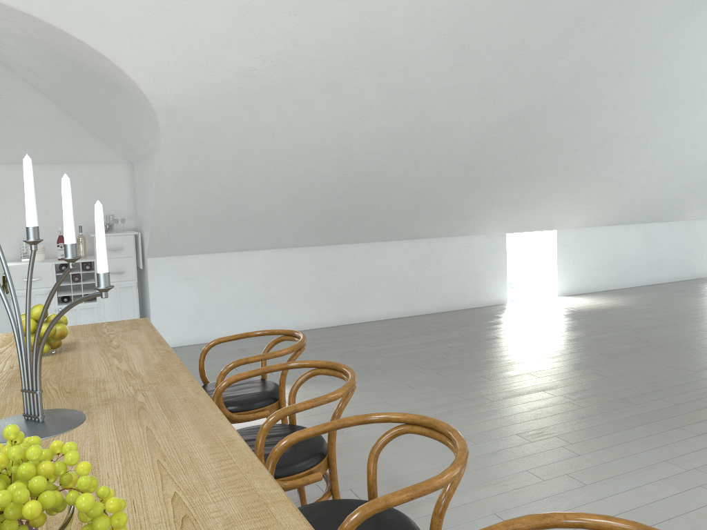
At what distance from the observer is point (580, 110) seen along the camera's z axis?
19.5 ft

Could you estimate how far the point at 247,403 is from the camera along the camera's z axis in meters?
2.81

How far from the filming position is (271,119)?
189 inches

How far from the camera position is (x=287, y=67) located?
441 cm

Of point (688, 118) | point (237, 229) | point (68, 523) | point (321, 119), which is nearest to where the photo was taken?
point (68, 523)

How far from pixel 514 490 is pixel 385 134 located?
333 cm

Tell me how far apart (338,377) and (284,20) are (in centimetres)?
260

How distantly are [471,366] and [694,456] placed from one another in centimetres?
200

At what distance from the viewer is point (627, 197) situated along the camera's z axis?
7941 millimetres

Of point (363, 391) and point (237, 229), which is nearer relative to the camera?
point (363, 391)

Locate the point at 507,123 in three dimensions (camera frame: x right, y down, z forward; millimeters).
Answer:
(1449, -1165, 5774)

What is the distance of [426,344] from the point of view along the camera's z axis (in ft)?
19.1

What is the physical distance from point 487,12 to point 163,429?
155 inches

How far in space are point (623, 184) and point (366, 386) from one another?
4.79m

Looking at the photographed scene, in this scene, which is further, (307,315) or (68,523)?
(307,315)

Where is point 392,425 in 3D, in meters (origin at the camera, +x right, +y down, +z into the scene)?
(0.24, 1.10, 3.77)

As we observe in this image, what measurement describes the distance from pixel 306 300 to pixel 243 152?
7.13ft

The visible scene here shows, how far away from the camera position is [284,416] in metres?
2.06

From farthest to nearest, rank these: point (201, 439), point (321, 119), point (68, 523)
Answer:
point (321, 119)
point (201, 439)
point (68, 523)

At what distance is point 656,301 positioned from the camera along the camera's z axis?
25.1ft

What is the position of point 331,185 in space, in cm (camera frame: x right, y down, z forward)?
(-21, -58, 582)

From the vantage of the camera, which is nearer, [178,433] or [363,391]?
[178,433]

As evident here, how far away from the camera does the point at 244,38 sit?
161 inches
